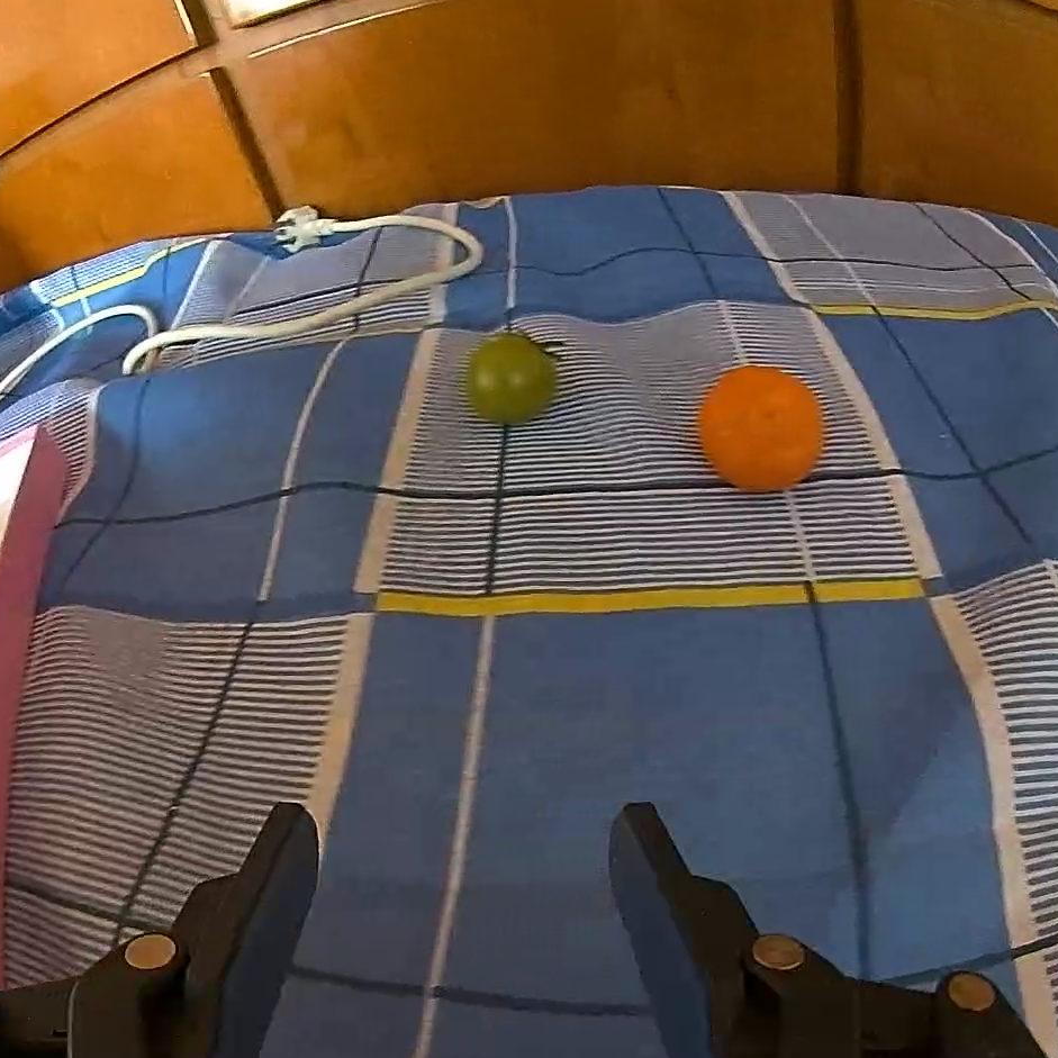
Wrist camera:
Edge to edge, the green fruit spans 3.3 centimetres.
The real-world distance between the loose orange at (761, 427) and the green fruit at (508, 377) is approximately 9.0 centimetres.
